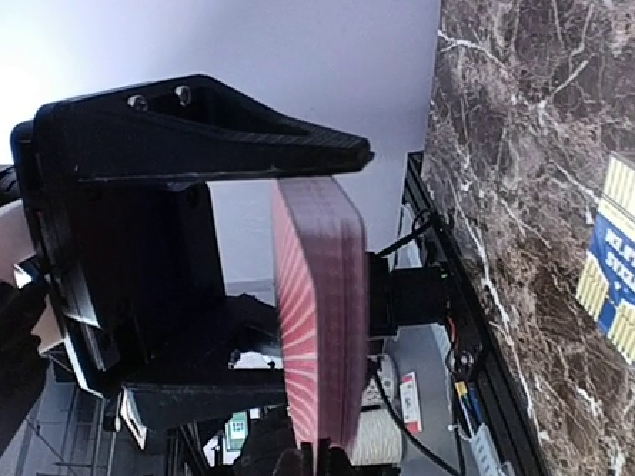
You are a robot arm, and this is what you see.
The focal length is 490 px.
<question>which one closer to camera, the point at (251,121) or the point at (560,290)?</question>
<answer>point at (251,121)</answer>
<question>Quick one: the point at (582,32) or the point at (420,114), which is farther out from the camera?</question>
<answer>point at (420,114)</answer>
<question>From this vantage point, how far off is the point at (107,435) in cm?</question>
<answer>406.7</answer>
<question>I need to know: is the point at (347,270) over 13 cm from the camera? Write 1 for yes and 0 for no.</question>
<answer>0</answer>
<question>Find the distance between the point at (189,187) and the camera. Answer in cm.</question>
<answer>17.3</answer>
